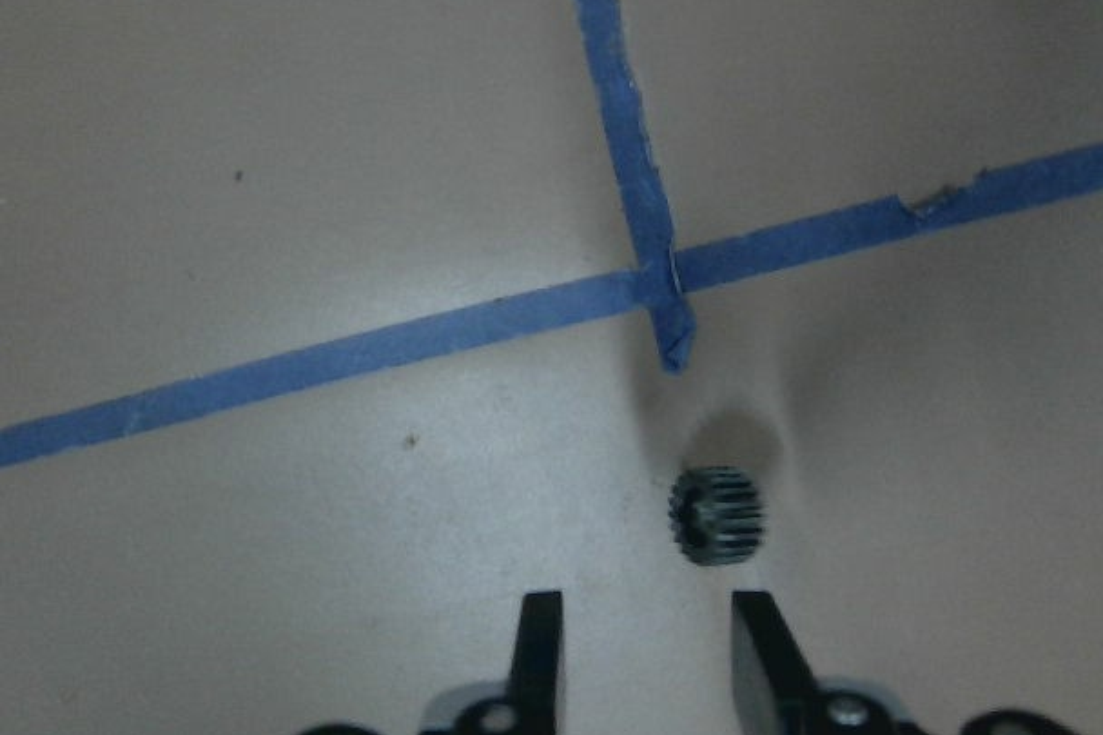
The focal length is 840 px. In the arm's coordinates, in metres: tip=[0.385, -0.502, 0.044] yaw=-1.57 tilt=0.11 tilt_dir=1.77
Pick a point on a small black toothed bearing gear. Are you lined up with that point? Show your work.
Small black toothed bearing gear: pixel (715, 510)
Spot straight below the gripper: (654, 543)
Offset right in the picture ≈ 0.014 m
Offset up in the picture ≈ 0.013 m
Picture right, in the arm's axes = (cos(yaw), sin(yaw)) = (cos(-1.57), sin(-1.57)) = (0.001, -1.000)
Picture up, in the arm's axes = (-sin(yaw), cos(yaw)) = (1.000, 0.001)
Move = offset right × picture right + offset up × picture up = 0.014 × (0.001, -1.000) + 0.013 × (1.000, 0.001) = (0.013, -0.014) m
Goal = tip + move = (0.385, -0.502) + (0.013, -0.014) = (0.398, -0.516) m
Distance to move = √(0.013² + (-0.014)²) = 0.019 m
Lined up (within 0.02 m)? 0.019 < 0.02, so yes
